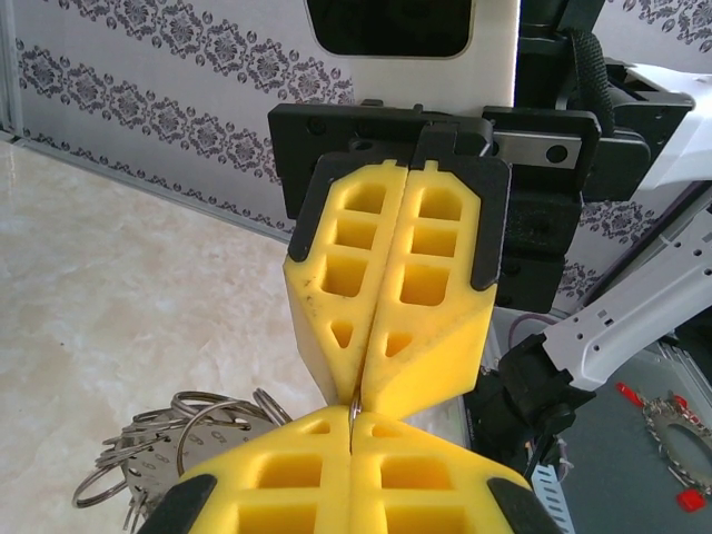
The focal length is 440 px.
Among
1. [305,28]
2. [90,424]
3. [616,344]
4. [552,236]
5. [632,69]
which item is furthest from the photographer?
[305,28]

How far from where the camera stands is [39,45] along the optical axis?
597mm

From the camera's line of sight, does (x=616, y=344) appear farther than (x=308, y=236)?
Yes

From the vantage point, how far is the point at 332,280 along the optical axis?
0.11m

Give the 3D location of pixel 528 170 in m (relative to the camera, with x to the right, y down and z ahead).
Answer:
(0.058, -0.032, 0.140)

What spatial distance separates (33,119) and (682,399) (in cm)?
116.0

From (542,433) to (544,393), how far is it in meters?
0.05

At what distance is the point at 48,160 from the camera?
1.956ft

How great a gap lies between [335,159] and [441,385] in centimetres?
6.6

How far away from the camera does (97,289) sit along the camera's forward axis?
1.566 ft

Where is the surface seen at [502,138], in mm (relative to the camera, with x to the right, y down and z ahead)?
(47, -41, 135)

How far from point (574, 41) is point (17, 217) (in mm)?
584

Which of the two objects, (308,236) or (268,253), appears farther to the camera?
(268,253)

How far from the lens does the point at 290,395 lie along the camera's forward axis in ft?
1.56

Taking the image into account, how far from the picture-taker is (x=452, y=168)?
114 mm

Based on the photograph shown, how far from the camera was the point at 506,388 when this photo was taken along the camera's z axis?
0.49 metres

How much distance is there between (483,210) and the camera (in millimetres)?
106

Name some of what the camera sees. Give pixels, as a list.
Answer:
- keyring (167, 452)
